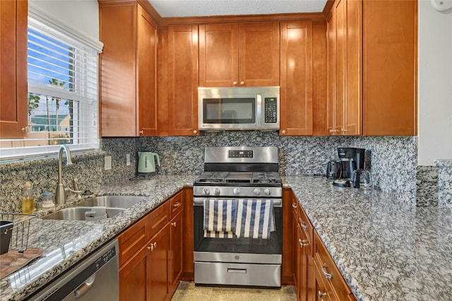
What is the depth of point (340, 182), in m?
2.37
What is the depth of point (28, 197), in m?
1.58
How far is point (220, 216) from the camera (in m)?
2.44
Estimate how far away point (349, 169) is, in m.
2.48
